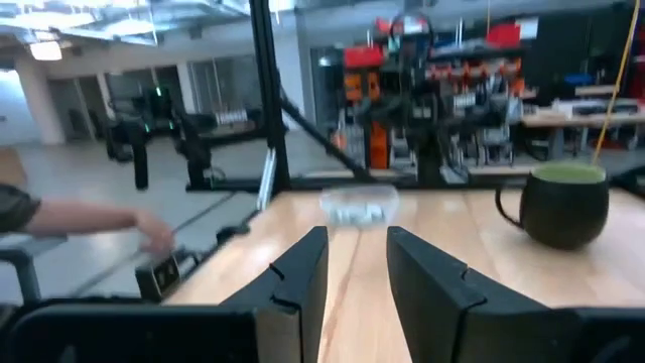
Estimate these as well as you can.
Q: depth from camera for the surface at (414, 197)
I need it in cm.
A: about 70.1 cm
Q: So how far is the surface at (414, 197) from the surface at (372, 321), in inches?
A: about 15.5 in
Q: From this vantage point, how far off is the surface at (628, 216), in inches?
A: about 20.9 in
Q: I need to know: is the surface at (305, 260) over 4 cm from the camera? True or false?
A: true
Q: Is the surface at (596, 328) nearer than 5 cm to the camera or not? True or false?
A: true
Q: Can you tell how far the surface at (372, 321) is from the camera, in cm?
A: about 35.2 cm
